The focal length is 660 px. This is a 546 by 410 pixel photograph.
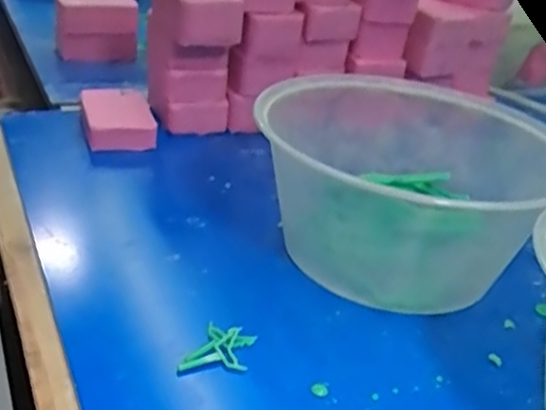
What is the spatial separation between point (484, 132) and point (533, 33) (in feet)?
1.109

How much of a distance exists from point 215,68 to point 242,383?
26.6 cm

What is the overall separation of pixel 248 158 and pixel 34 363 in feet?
0.787

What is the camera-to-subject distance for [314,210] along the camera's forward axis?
0.366 metres

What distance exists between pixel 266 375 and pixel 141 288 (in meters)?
0.078

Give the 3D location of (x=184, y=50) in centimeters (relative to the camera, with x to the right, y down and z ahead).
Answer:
(-6.0, -10.4, 44.8)

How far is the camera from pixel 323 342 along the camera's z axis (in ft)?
1.000

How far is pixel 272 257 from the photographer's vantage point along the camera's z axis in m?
0.365

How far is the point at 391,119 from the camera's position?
0.416 meters

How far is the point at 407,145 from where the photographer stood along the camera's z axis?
1.376ft

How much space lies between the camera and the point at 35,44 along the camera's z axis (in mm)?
675

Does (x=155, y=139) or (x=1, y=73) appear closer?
(x=155, y=139)

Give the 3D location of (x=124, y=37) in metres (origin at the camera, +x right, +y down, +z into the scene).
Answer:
(-0.143, -0.161, 0.639)

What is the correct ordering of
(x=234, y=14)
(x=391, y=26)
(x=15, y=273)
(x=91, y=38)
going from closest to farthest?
(x=15, y=273)
(x=234, y=14)
(x=391, y=26)
(x=91, y=38)

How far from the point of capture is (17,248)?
1.121 ft

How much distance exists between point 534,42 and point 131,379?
59.6cm

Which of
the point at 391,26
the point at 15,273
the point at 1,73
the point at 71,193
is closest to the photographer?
the point at 15,273

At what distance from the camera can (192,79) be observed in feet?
1.542

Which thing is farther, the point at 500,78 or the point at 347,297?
the point at 500,78

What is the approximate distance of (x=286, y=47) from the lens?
0.486 meters

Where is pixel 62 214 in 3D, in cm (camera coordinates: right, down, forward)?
(-11.8, 0.6, 37.1)

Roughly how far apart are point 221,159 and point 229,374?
0.215 meters

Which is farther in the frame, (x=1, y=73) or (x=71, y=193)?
(x=1, y=73)
